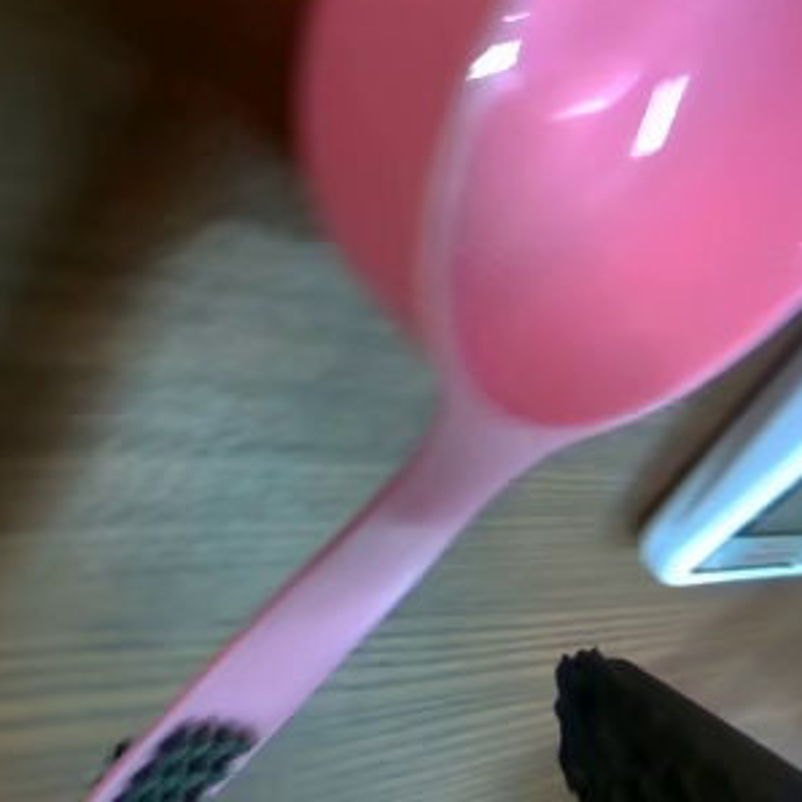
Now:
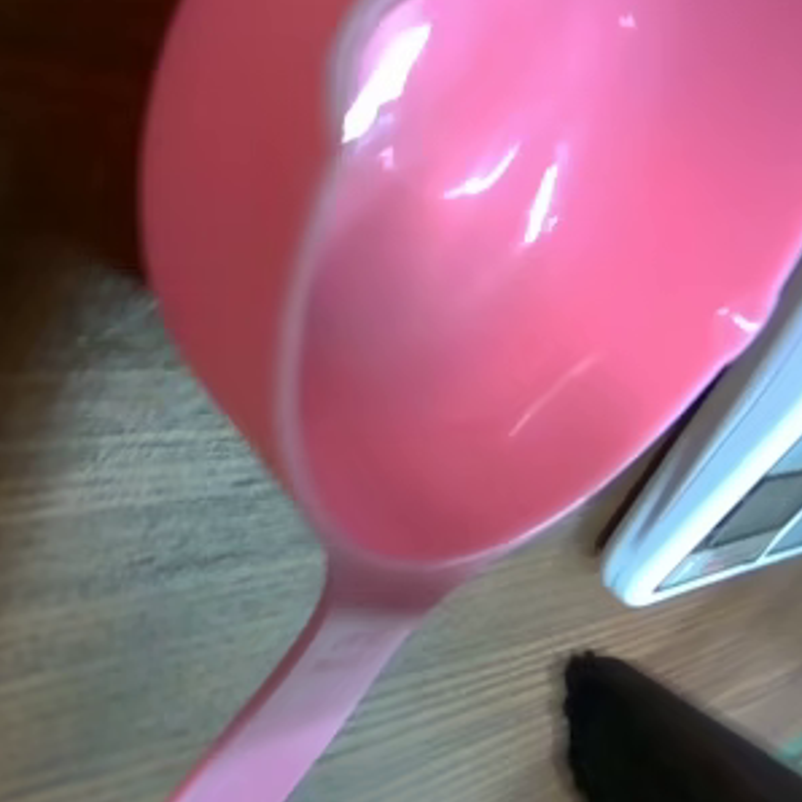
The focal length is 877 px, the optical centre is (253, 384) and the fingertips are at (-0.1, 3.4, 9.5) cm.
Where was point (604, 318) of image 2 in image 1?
[702, 238]
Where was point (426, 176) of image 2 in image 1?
[550, 89]
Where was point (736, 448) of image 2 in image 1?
[794, 431]
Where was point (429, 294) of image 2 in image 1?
[539, 199]
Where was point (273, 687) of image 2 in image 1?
[347, 535]
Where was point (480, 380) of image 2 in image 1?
[577, 283]
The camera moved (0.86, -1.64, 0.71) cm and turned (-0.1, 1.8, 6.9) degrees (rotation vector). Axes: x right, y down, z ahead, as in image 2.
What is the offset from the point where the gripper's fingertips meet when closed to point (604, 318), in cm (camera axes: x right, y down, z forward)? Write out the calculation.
Match in image 1: (702, 238)
Lens distortion: small
Corrected for the turn = (702, 238) rotated by (0.1, -1.8, -6.9) degrees = (648, 188)
Disparity in y = 188 − 318 = -130 px
Pixels from centre = 188 − 384 = -196 px
Depth = (focal length × move down − pixels from centre × move ahead) / disparity = (877 × (-1.64) − (-196) × 0.71) / (-130) = (-1438.28 − (-139.16)) / (-130) = -1299.12 / (-130) = 10.0 cm
Right of the camera = (x − centre x) × depth / focal length = (604 − 253) × 10.0 / 877 = 4.0 cm
Down from the camera = (y − centre y) × depth / focal length = (318 − 384) × 10.0 / 877 = -0.8 cm
From the fingertips = (right, down, depth) − fingertips = (4.0, -0.8, 10.0) − (-0.1, 3.4, 9.5) = (4.1, -4.2, 0.5) cm
Would the fingertips close on that exact spot? no
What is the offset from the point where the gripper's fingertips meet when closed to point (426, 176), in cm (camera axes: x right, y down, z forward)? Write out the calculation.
Match in image 1: (550, 89)
Lens distortion: small
Corrected for the turn = (550, 89) rotated by (0.1, -1.8, -6.9) degrees = (483, 58)
Disparity in y = 58 − 176 = -118 px
Pixels from centre = 58 − 384 = -326 px
Depth = (focal length × move down − pixels from centre × move ahead) / disparity = (877 × (-1.64) − (-326) × 0.71) / (-118) = (-1438.28 − (-231.46)) / (-118) = -1206.82 / (-118) = 10.2 cm
Right of the camera = (x − centre x) × depth / focal length = (426 − 253) × 10.2 / 877 = 2.0 cm
Down from the camera = (y − centre y) × depth / focal length = (176 − 384) × 10.2 / 877 = -2.4 cm
From the fingertips = (right, down, depth) − fingertips = (2.0, -2.4, 10.2) − (-0.1, 3.4, 9.5) = (2.1, -5.8, 0.7) cm
Would the fingertips close on that exact spot? no
